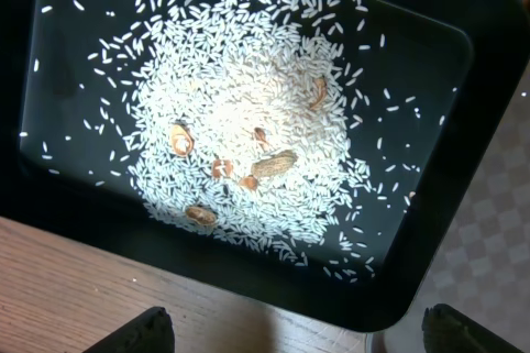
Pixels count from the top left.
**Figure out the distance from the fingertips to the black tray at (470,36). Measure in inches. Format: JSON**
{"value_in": 7.3}

